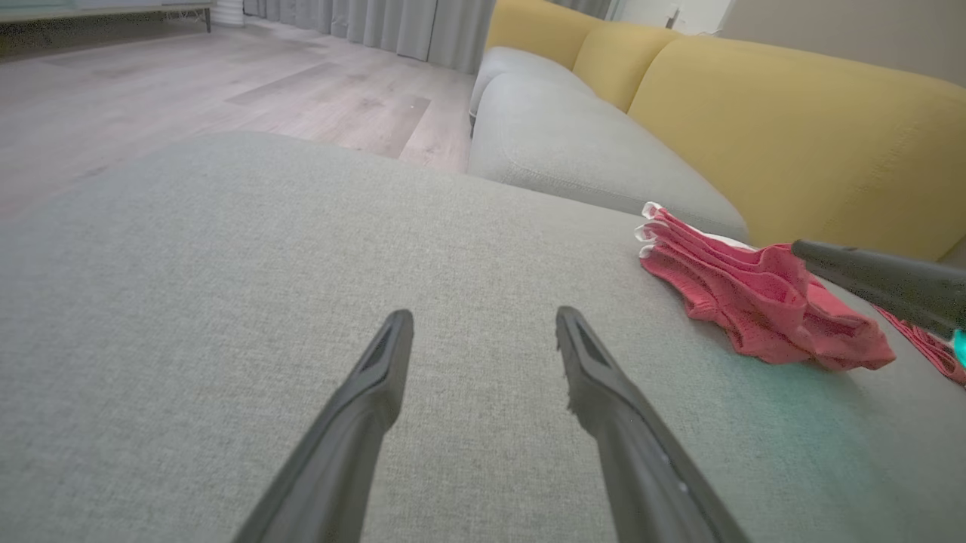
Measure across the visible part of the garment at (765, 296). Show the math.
Real size: about 9.2 cm
Opposite edges: (748, 355), (781, 244)
Size in the image = sqrt((781 - 748)^2 + (355 - 244)^2) = 116 px
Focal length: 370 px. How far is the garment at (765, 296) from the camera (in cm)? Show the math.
Depth = focal length * real size / size in the image = 370 * 9.2 / 116 = 29.3 cm
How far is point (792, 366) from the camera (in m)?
0.286
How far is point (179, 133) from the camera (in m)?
1.157
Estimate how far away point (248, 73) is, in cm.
181.6
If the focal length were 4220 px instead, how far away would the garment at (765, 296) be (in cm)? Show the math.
Depth = focal length * real size / size in the image = 4220 * 9.2 / 116 = 334.7 cm
